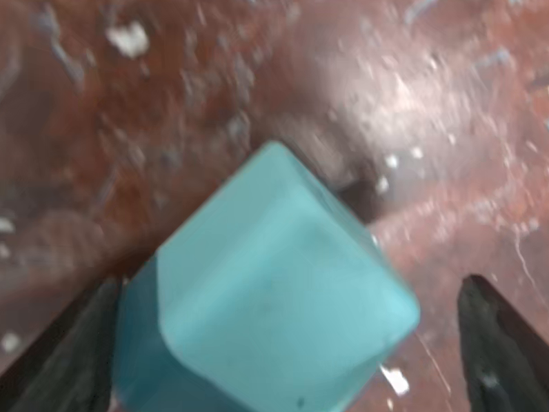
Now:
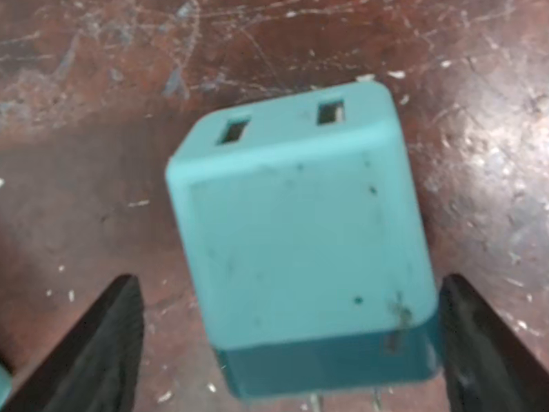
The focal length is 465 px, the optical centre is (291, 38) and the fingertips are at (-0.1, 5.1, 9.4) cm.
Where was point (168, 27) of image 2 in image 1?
[218, 144]
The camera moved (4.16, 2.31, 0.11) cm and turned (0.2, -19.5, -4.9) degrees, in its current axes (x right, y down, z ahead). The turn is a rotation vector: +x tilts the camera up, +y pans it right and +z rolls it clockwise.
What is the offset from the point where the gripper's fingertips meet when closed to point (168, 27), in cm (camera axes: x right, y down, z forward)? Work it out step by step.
Match in image 1: (218, 144)
Lens distortion: small
Corrected for the turn = (218, 144) rotated by (-0.2, 19.5, 4.9) degrees = (369, 146)
Disparity in x = 369 - 168 = 201 px
Pixels from centre = 369 - 291 = 78 px
Depth = (focal length × move right - pixels from centre × move ahead) / disparity = (465 × 4.16 - 78 × 0.11) / 201 = (1934.4 - 8.58) / 201 = 1925.82 / 201 = 9.6 cm
Right of the camera = (x - centre x) × depth / focal length = (168 - 291) × 9.6 / 465 = -2.5 cm
Down from the camera = (y - centre y) × depth / focal length = (27 - 38) × 9.6 / 465 = -0.2 cm
From the fingertips = (right, down, depth) - fingertips = (-2.5, -0.2, 9.6) - (-0.1, 5.1, 9.4) = (-2.4, -5.3, 0.2) cm
Between the fingers? no
